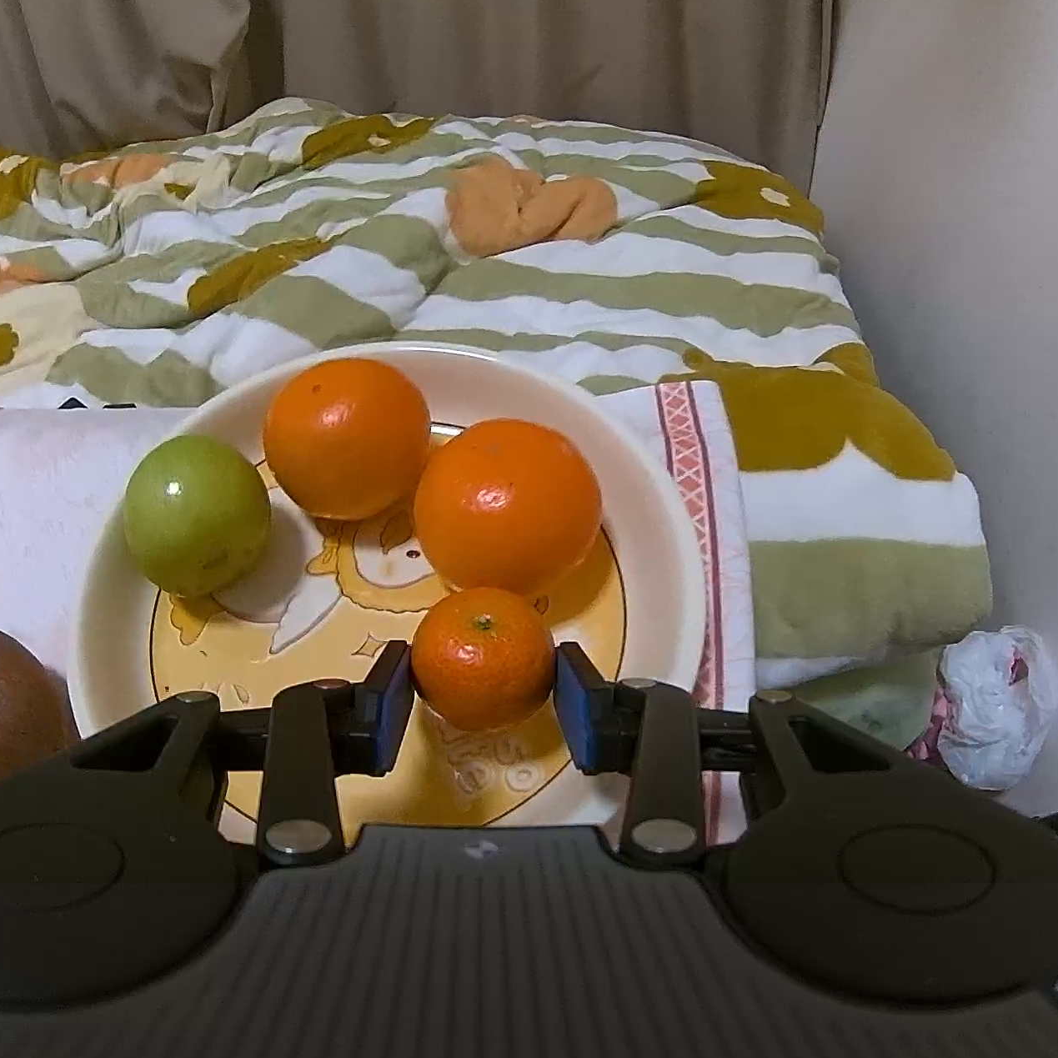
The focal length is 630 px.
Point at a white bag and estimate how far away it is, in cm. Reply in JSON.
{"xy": [995, 712], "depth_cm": 39.7}
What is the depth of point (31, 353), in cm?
62.6
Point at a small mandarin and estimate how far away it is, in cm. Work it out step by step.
Position in the image: (483, 654)
Edges: (411, 659), (554, 659)
Span in pixels = 554 − 411 = 143 px
Actual span ≈ 3.1 cm
Depth = focal length × actual span / span in pixels = 630 × 3.1 / 143 = 13.7 cm
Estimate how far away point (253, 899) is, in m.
0.046
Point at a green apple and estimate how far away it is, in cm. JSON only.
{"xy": [194, 513], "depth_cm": 17.3}
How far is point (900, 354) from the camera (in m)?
0.710
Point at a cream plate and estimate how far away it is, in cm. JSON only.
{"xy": [670, 529], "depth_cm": 18.4}
